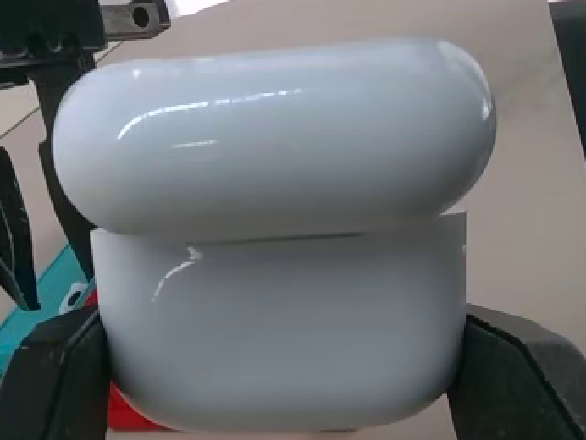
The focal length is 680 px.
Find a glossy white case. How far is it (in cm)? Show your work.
Pixel: (276, 231)
Edge pixels: (267, 51), (300, 430)
Size in pixels = sqrt((300 - 267)^2 + (430 - 51)^2) = 380 px
True size ≈ 4.7 cm
Distance = focal length * true size / size in pixels = 680 * 4.7 / 380 = 8.4 cm
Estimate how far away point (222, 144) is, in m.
0.071
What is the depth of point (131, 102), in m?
0.072
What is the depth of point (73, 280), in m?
0.266
